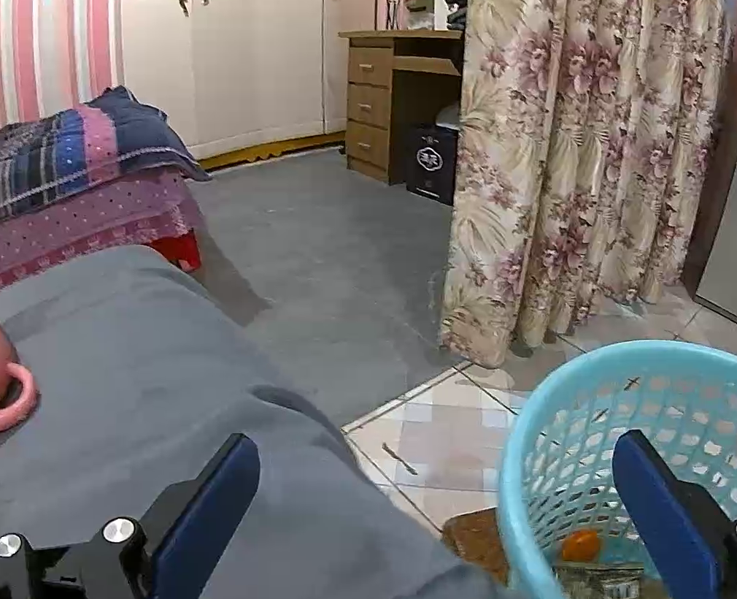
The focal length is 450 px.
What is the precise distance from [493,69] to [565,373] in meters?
0.573

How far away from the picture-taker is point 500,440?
2.716 ft

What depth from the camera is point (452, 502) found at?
0.719 metres

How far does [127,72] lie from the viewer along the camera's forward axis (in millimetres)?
1909

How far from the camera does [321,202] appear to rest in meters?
1.946

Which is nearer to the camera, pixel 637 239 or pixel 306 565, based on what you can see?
pixel 306 565

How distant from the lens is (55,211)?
2.969 ft

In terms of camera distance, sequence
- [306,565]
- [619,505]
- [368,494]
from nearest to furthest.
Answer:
1. [306,565]
2. [368,494]
3. [619,505]

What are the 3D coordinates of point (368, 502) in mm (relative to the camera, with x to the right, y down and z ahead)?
(-2, 98, 205)

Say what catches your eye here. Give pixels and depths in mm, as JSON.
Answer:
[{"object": "grey table", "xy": [157, 375], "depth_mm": 266}, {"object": "crumpled printed wrapper", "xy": [606, 587], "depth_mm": 311}, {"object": "light blue plastic basket", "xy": [533, 434], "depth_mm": 223}]

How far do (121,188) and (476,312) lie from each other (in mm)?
895

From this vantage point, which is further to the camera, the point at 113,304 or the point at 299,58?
the point at 299,58

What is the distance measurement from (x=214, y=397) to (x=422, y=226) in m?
1.517

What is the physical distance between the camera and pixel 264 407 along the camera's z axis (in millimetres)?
244

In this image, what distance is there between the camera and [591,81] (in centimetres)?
67.1

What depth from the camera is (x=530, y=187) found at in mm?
709

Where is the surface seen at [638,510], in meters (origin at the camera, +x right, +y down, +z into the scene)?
(0.061, 0.049, 0.082)

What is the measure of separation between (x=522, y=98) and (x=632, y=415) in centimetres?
53.6
